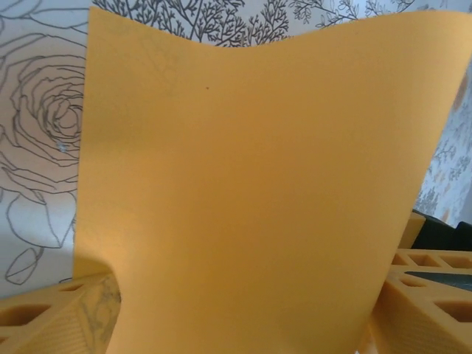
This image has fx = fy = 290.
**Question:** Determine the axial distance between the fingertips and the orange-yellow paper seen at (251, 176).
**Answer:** 1.5 cm.

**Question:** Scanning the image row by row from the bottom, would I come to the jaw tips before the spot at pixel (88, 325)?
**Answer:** No.

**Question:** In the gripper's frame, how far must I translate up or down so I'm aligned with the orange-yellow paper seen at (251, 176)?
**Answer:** Up by 3.2 cm.

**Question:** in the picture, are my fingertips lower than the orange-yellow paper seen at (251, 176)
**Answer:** Yes.

